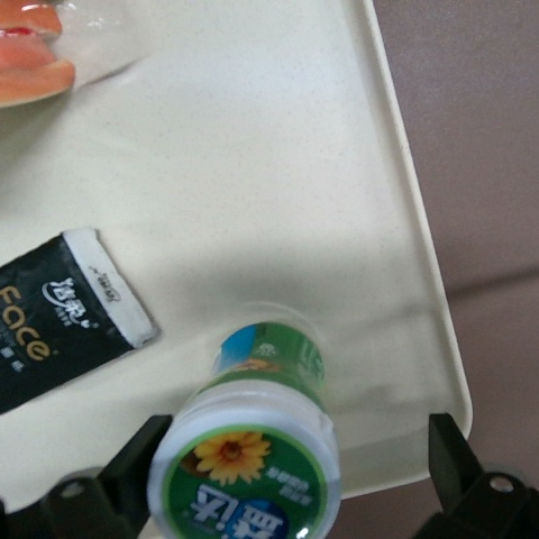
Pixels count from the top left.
In the wrist camera image, pointing straight at the tray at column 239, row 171 requires the gripper to move up.
The approach-axis offset between the TCP and the tray is 4 centimeters.
Measured against the claw, the tray lies left.
